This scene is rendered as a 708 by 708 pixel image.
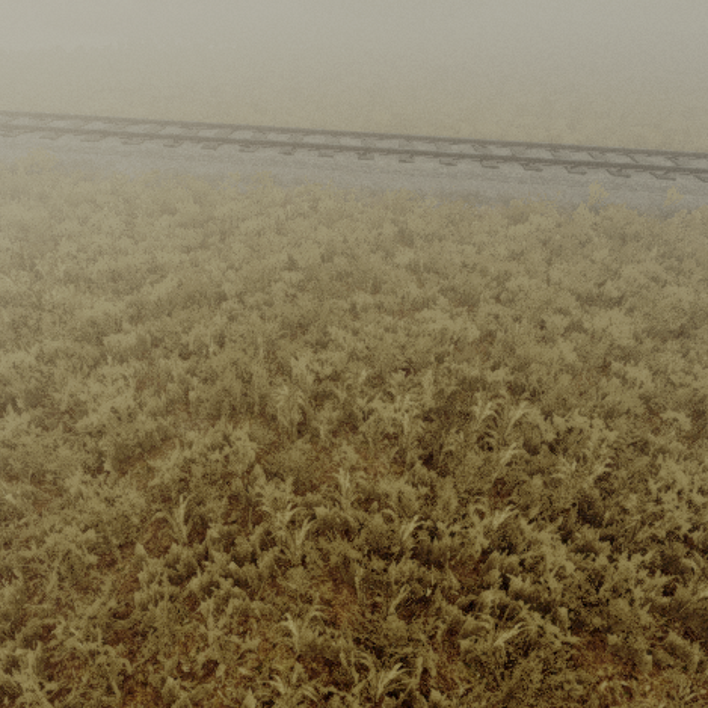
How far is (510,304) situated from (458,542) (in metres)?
5.14

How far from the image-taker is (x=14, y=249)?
27.5ft

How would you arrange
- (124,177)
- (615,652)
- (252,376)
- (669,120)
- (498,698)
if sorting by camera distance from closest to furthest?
1. (498,698)
2. (615,652)
3. (252,376)
4. (124,177)
5. (669,120)

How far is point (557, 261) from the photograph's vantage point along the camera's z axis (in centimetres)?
976

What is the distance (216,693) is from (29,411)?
3743 mm

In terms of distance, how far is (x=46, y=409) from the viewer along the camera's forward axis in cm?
562

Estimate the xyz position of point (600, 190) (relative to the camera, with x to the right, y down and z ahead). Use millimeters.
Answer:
(5504, -3696, 11417)

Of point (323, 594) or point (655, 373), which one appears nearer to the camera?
point (323, 594)

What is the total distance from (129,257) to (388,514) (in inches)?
240

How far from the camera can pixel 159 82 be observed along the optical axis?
71.4 ft

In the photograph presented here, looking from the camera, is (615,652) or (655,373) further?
(655,373)

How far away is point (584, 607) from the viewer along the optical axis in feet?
14.0

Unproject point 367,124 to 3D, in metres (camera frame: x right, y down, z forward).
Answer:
(0.42, -8.13, 17.10)

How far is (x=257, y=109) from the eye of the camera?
720 inches

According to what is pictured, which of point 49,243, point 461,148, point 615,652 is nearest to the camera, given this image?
point 615,652

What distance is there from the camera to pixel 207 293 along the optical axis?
316 inches

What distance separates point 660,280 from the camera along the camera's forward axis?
9.54 m

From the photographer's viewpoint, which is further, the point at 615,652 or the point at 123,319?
the point at 123,319

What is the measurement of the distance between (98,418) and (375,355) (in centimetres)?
383

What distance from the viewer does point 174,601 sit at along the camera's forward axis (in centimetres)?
425

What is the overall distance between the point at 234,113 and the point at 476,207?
11.0 m
